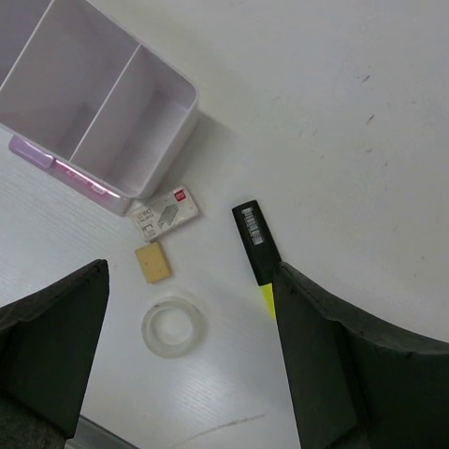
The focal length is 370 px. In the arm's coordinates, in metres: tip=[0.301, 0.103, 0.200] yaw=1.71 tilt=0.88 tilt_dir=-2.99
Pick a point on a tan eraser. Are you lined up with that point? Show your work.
Tan eraser: at (151, 256)
Spot straight below the gripper: (200, 245)
Offset right in the image ≈ -0.044 m
Offset up in the image ≈ -0.010 m
Image right, in the arm's axes = (cos(yaw), sin(yaw)) = (cos(1.71), sin(1.71)) = (-0.139, 0.990)
Image up, in the arm's axes = (-sin(yaw), cos(yaw)) = (-0.990, -0.139)
Move = offset right × image right + offset up × image up = -0.044 × (-0.139, 0.990) + (-0.010) × (-0.990, -0.139) = (0.016, -0.042) m
Target = tip + move = (0.301, 0.103) + (0.016, -0.042) = (0.317, 0.061) m
Distance to move = √(0.016² + (-0.042)²) = 0.045 m
Lined up (within 0.02 m)? 0.045 ≥ 0.02, so no
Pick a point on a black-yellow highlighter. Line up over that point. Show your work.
Black-yellow highlighter: at (258, 242)
Spot straight below the gripper: (200, 245)
Offset right in the image ≈ 0.051 m
Offset up in the image ≈ 0.003 m
Image right, in the arm's axes = (cos(yaw), sin(yaw)) = (cos(1.71), sin(1.71)) = (-0.139, 0.990)
Image up, in the arm's axes = (-sin(yaw), cos(yaw)) = (-0.990, -0.139)
Move = offset right × image right + offset up × image up = 0.051 × (-0.139, 0.990) + 0.003 × (-0.990, -0.139) = (-0.010, 0.050) m
Target = tip + move = (0.301, 0.103) + (-0.010, 0.050) = (0.291, 0.153) m
Distance to move = √((-0.010)² + 0.050²) = 0.051 m
Already lined up (within 0.02 m)? 0.051 ≥ 0.02, so no
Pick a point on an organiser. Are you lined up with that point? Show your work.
Organiser: at (49, 69)
Spot straight below the gripper: (200, 245)
Offset right in the image ≈ -0.102 m
Offset up in the image ≈ 0.122 m
Image right, in the arm's axes = (cos(yaw), sin(yaw)) = (cos(1.71), sin(1.71)) = (-0.139, 0.990)
Image up, in the arm's axes = (-sin(yaw), cos(yaw)) = (-0.990, -0.139)
Move = offset right × image right + offset up × image up = -0.102 × (-0.139, 0.990) + 0.122 × (-0.990, -0.139) = (-0.107, -0.118) m
Target = tip + move = (0.301, 0.103) + (-0.107, -0.118) = (0.194, -0.015) m
Distance to move = √((-0.107)² + (-0.118)²) = 0.159 m
Lined up (within 0.02 m)? 0.159 ≥ 0.02, so no
